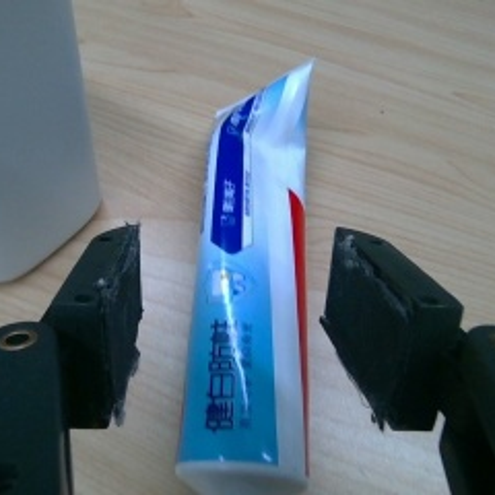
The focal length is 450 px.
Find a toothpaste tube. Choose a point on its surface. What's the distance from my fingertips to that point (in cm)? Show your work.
Where the fingertips would meet: at (234, 273), depth ≈ 11.2 cm
Toothpaste tube: at (244, 407), depth ≈ 12.0 cm
Ahead = object depth − fingertip depth = 12.0 − 11.2 = 0.8 cm
Right of the fingertips ≈ 0.3 cm
Down from the fingertips ≈ 3.6 cm
Straight-line distance = √(ahead² + right² + down²) = √(0.8² + 0.3² + 3.6²) = 3.7 cm
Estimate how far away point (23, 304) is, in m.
0.175
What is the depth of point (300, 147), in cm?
20.2
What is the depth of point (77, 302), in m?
0.073
